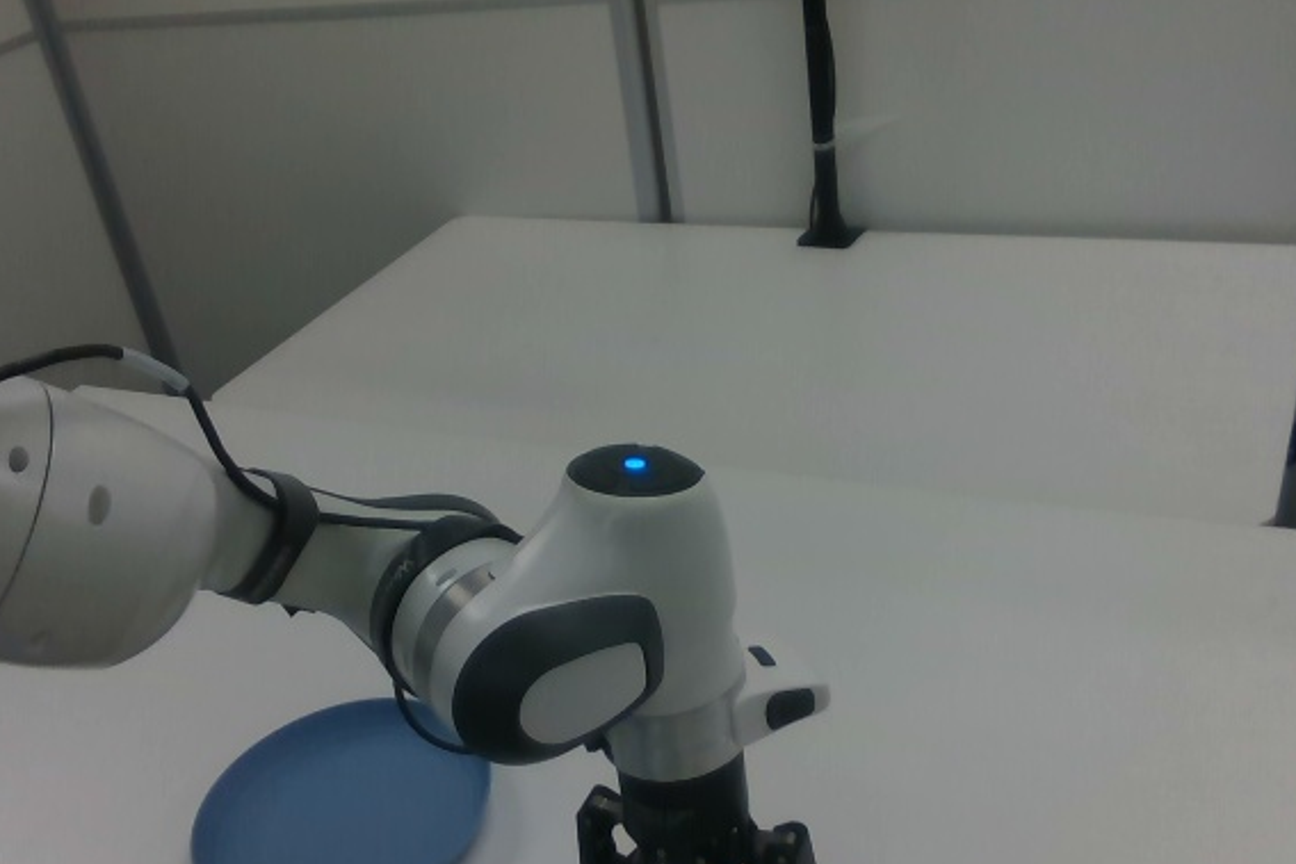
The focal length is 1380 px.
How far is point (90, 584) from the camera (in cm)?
51.1
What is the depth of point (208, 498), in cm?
56.2
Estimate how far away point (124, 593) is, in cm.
52.1
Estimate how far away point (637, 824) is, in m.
0.793
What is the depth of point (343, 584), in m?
0.721
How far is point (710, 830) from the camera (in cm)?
78.2
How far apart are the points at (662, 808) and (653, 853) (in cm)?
6.2
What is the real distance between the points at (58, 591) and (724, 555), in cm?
32.8
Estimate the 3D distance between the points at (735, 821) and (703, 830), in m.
0.022
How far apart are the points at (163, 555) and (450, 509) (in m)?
0.235
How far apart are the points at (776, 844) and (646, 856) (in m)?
0.081
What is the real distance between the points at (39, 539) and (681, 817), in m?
0.400
